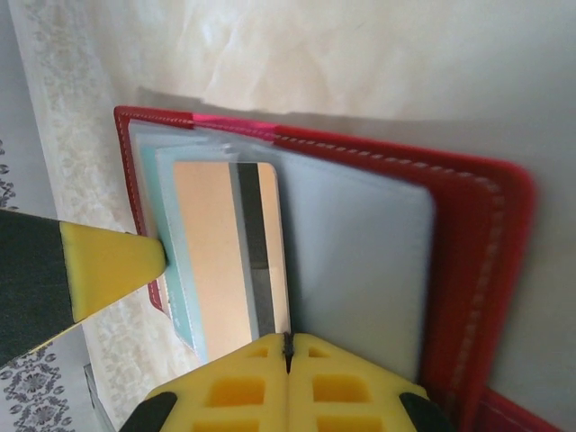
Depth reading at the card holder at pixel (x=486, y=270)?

58 millimetres

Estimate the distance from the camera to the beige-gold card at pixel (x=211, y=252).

116 millimetres

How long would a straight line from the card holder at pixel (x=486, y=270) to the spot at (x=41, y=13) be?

367 millimetres

